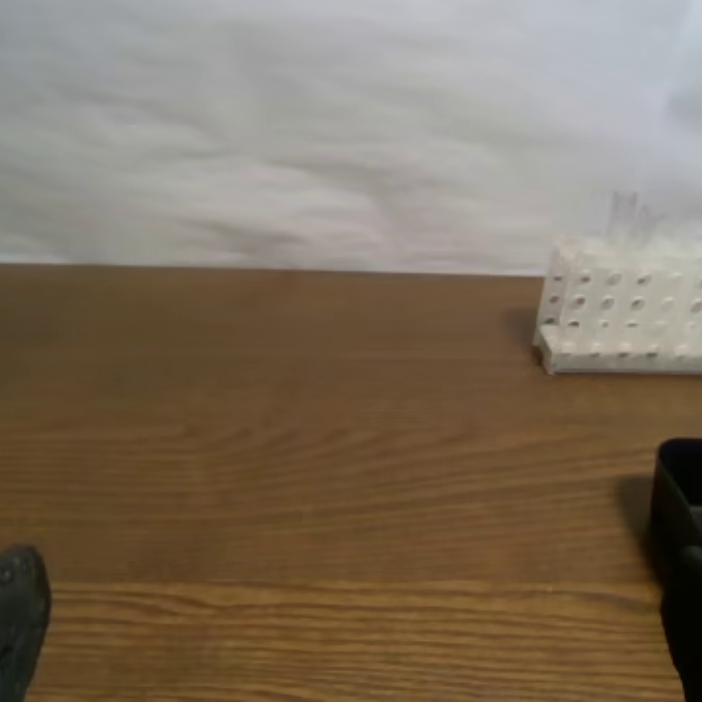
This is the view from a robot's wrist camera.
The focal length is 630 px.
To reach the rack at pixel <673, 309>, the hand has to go right.
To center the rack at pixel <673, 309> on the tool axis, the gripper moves 21.1 cm right and 10.1 cm down.
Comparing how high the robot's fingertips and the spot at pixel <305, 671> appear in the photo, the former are higher.
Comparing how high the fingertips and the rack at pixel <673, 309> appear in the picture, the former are lower.
